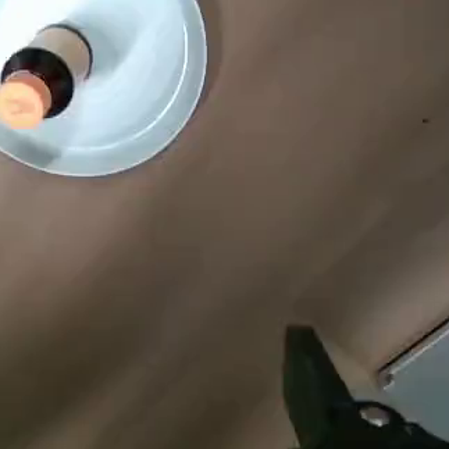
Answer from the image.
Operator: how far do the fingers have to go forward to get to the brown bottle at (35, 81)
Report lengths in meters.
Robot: Around 0.149 meters to go.
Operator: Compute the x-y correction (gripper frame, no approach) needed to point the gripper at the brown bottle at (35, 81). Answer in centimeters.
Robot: Move the gripper 6.1 centimeters left and 7.5 centimeters up.
